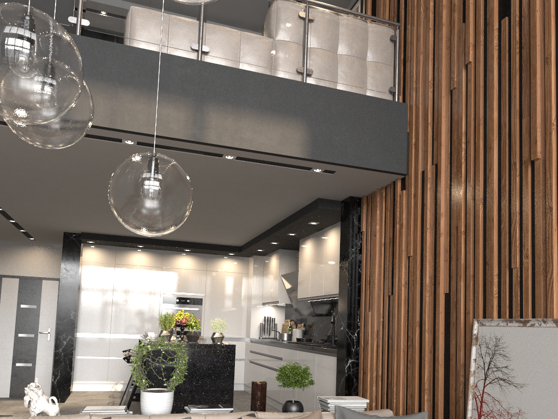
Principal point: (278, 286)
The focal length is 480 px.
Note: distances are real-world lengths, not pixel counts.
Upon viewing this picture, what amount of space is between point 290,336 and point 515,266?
438cm

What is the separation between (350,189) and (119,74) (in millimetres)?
2165

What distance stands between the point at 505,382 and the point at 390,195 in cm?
198

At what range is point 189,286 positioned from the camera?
26.3ft

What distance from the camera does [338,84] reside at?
12.9ft

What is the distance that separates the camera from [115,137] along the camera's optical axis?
3.37m

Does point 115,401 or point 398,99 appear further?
point 115,401

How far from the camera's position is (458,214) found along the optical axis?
3.27 m

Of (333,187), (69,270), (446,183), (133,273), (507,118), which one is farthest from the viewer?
(133,273)

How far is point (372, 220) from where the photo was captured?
444 centimetres

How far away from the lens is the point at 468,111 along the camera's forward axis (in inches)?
127

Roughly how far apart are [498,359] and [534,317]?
0.32m

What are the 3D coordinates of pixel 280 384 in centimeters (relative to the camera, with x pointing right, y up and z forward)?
(2, -129, 634)

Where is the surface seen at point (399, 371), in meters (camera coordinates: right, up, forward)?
(0.97, -0.68, 3.83)

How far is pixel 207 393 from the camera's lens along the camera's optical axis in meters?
4.87

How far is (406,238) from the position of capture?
3886 mm

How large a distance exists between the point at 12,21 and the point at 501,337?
8.99 feet

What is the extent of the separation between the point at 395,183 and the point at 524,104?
1.36 metres

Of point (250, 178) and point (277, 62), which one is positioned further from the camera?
point (250, 178)

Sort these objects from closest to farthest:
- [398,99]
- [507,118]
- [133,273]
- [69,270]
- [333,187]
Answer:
[507,118] → [398,99] → [333,187] → [69,270] → [133,273]

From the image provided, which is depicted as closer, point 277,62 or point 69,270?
point 277,62

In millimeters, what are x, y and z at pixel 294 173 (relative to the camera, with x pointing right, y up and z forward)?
(131, 957, 4027)

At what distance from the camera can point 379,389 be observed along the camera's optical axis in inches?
163
